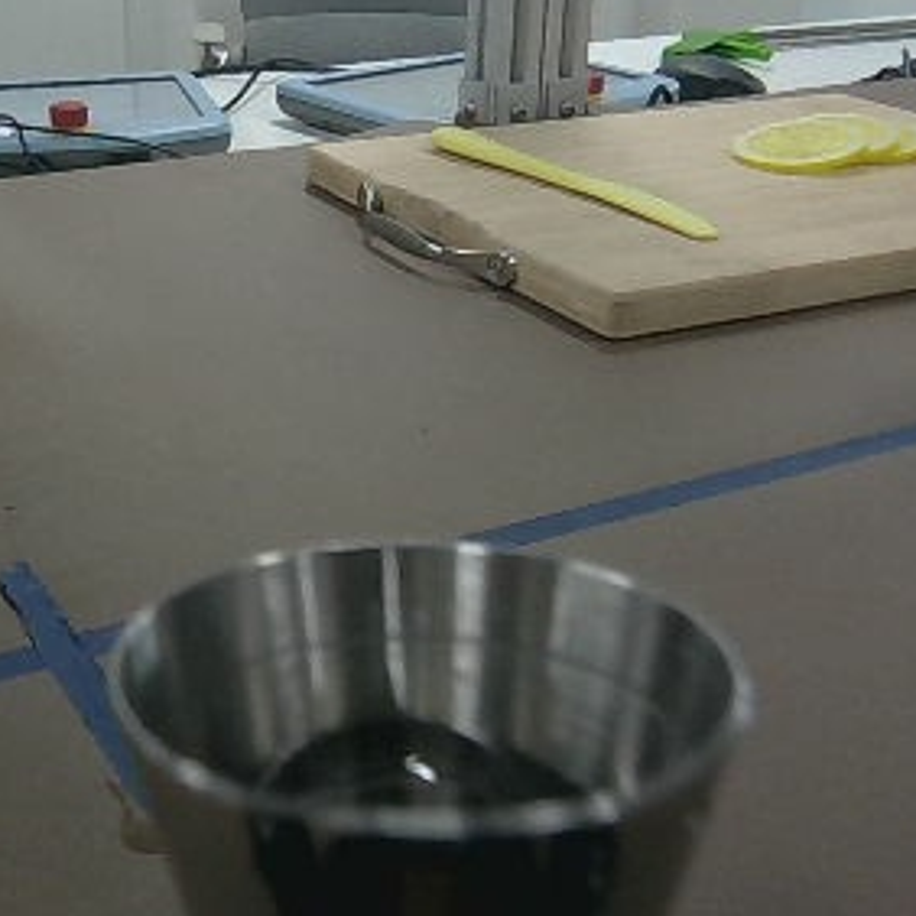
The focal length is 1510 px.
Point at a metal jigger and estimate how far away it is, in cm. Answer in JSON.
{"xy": [430, 764], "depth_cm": 20.1}
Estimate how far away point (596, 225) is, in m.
0.581
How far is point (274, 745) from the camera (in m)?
0.199
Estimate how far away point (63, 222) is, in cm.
65.0
